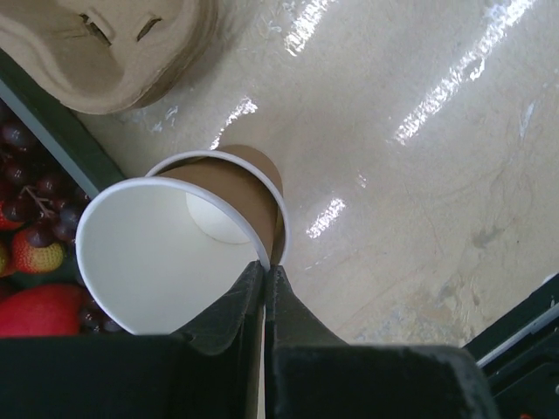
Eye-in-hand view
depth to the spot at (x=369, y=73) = 233 mm
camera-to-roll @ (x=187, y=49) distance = No roll visible
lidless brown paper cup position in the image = (x=167, y=263)
